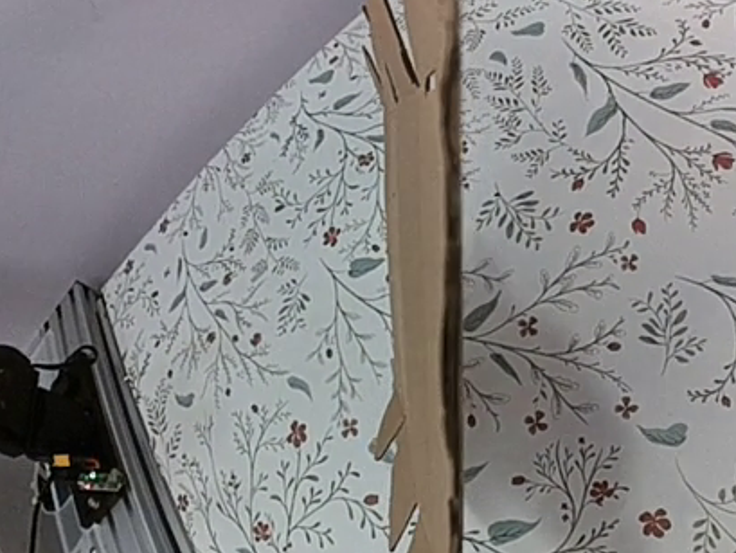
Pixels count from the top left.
Depth of the surface at <139, 60> from the viewer? Reply in plain English.
Answer: In camera coordinates, the surface at <139, 60> has a depth of 60.4 cm.
Can you tell me whether the surface at <287, 85> or the surface at <646, 170> is closer to the camera? Reply in plain English.
Answer: Looking at the surface at <287, 85> and the surface at <646, 170>, what sits nearer the lens is the surface at <646, 170>.
From where the camera stands, is the surface at <535, 72> or the surface at <135, 276> closer? Reply in plain English.
Answer: Depth-wise, of the surface at <535, 72> and the surface at <135, 276>, the nearer is the surface at <535, 72>.
From this vantage point, how far off is the surface at <265, 58>? Reply in plain English.
Answer: The camera sees the surface at <265, 58> at a depth of 67.4 cm.
Please tell me the depth of the surface at <63, 362> as seen from the camera. Reply in plain English.
Answer: Seen from the camera, the surface at <63, 362> lies at a depth of 63.9 cm.
